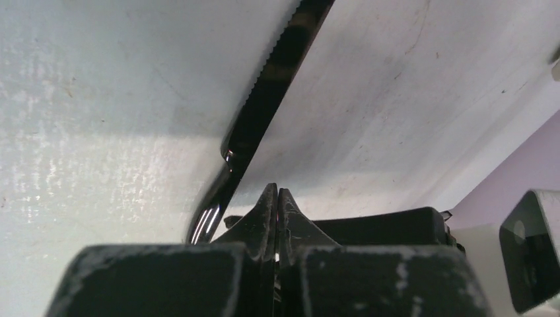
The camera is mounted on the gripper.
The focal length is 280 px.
In the real scene, the spot at pixel [263, 148] and the spot at pixel [445, 208] are separated by 24.4 inches, point to point.
Along the camera's viewing axis, the spot at pixel [74, 300] is 1.2 inches out.
From the lens, the spot at pixel [363, 53] is about 6.3 inches away.
